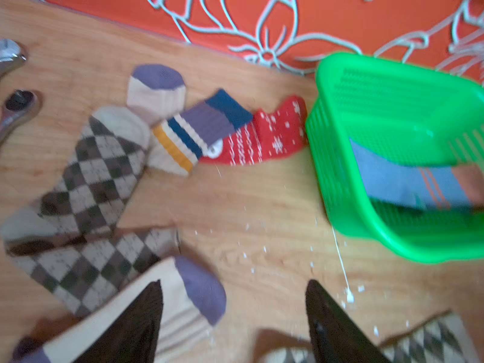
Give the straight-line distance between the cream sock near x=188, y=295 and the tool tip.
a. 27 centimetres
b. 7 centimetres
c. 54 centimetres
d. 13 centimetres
d
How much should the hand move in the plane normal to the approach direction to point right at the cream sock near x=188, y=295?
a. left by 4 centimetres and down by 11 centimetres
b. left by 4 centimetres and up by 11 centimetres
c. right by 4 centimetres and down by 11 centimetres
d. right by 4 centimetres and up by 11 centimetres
a
